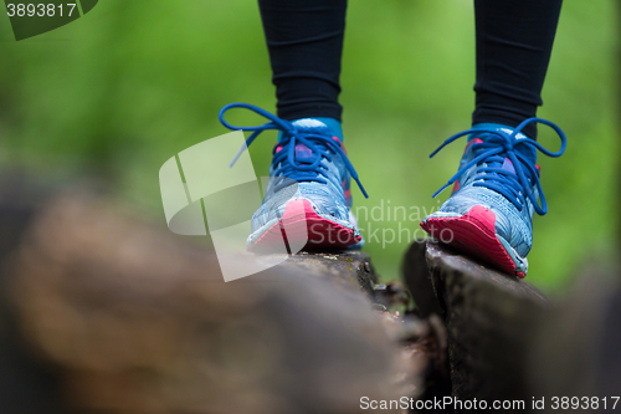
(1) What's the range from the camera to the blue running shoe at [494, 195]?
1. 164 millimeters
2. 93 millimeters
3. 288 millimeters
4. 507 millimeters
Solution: 4
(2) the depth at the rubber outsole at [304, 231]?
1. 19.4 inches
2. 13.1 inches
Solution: 1
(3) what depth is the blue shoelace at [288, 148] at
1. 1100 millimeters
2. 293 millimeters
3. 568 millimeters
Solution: 3
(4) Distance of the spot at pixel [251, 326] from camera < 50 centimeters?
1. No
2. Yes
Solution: 2
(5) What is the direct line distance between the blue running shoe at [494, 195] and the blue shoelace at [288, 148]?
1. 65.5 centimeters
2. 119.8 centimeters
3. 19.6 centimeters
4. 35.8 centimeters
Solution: 3
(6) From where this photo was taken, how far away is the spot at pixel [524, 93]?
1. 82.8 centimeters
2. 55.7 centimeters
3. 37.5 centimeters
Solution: 2
